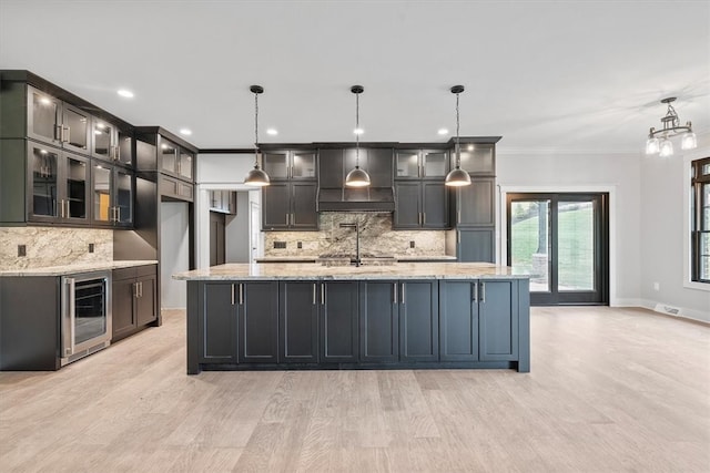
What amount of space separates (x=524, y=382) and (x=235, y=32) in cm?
354

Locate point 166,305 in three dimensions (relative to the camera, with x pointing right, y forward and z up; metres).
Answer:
(-3.14, 6.11, -1.15)

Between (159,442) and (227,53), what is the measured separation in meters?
2.83

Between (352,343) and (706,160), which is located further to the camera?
(706,160)

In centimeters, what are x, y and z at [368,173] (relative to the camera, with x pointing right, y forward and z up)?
(22, 579, 100)

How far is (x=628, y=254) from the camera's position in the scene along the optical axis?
242 inches

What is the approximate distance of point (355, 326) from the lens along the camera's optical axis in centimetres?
326

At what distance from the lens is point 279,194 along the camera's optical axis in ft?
19.3

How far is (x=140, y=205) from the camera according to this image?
4965mm

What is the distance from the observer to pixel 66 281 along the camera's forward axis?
3385 mm

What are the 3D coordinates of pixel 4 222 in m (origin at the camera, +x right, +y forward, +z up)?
(-3.19, 3.33, 0.13)

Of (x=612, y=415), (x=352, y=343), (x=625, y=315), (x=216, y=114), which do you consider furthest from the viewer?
(x=625, y=315)

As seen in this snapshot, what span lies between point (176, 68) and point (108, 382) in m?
2.77

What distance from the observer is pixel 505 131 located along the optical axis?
5172mm

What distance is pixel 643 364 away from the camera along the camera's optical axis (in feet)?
11.1

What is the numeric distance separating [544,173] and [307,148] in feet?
13.0

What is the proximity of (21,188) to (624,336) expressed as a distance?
6.55 m

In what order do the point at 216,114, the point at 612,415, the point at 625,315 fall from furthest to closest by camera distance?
the point at 625,315, the point at 216,114, the point at 612,415

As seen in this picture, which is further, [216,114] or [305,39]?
[216,114]

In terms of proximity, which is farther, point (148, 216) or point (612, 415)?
point (148, 216)

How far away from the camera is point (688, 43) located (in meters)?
2.85

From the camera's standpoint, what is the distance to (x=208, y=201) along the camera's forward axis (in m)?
6.16

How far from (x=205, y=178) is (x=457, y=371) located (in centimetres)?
493
